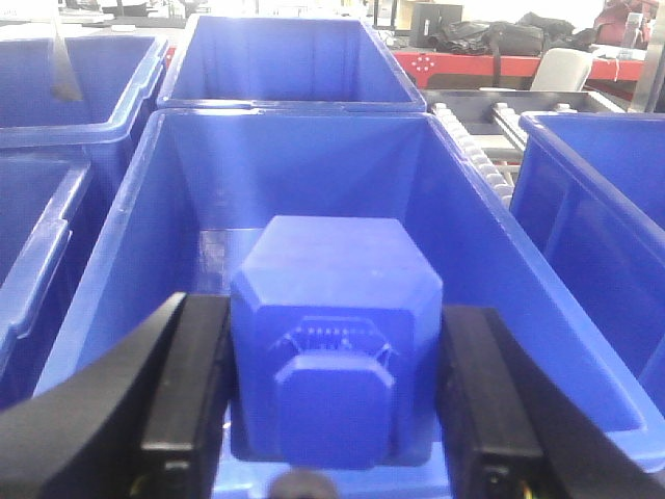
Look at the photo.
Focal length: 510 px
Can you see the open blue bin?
yes

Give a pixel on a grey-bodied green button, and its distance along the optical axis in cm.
I can't spot any grey-bodied green button.

